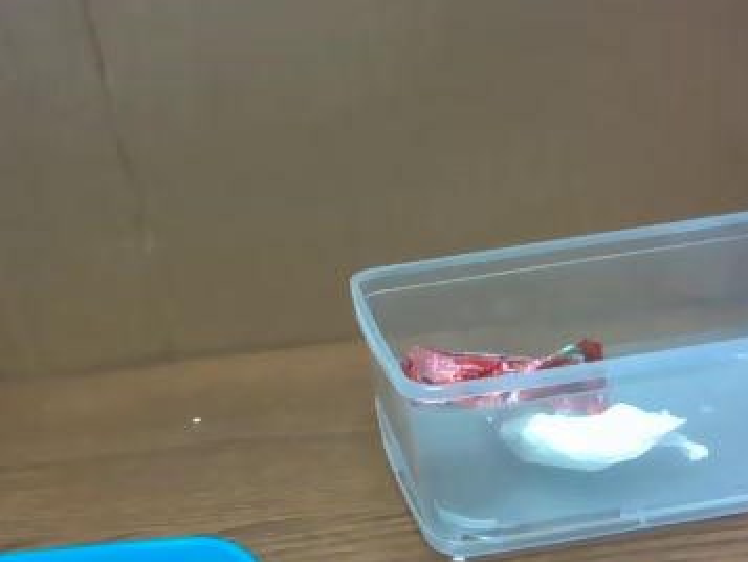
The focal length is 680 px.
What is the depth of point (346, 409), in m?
0.52
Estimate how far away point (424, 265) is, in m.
0.47
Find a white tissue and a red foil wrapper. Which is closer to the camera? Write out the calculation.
White tissue: pixel (577, 443), depth ≈ 33.5 cm
Red foil wrapper: pixel (432, 365), depth ≈ 39.4 cm
Compare the depths: 33.5 < 39.4
Answer: white tissue
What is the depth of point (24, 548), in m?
0.42
